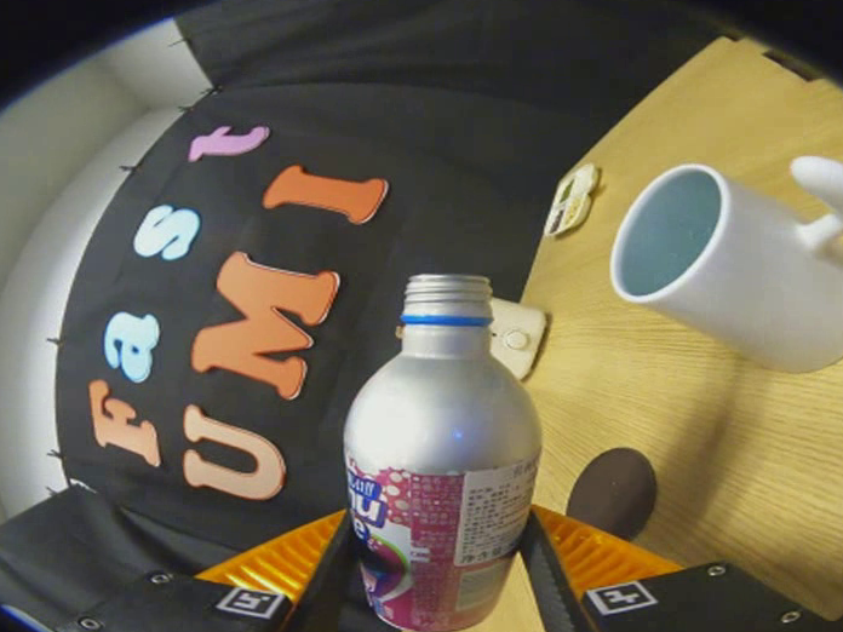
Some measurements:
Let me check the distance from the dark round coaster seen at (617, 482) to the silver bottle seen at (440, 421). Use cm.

around 20.4cm

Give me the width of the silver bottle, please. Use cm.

around 5.8cm

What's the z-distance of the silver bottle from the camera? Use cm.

around 10.4cm

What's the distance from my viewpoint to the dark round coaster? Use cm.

around 24.4cm

